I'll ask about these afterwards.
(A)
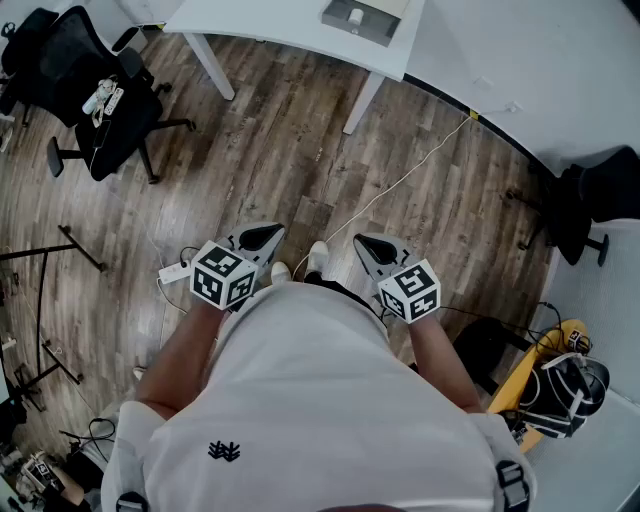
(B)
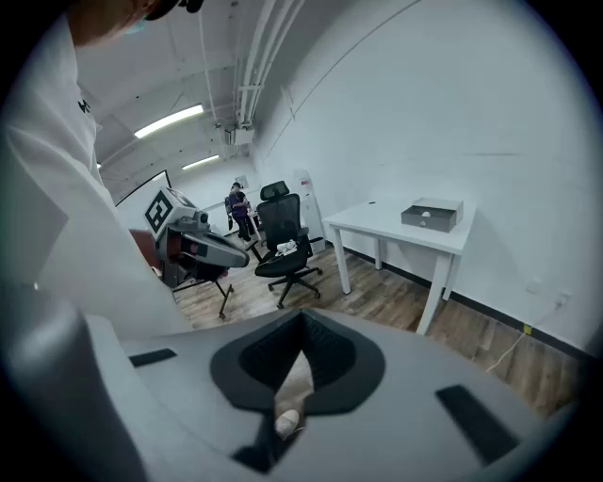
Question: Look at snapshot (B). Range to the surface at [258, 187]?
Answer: 5.11 metres

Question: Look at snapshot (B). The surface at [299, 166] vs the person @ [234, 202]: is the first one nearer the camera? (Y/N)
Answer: Y

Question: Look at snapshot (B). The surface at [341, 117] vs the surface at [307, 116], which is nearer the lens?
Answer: the surface at [341, 117]

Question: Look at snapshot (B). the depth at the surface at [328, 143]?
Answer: 1.42 metres

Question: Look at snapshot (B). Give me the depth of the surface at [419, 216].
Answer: 0.52 metres

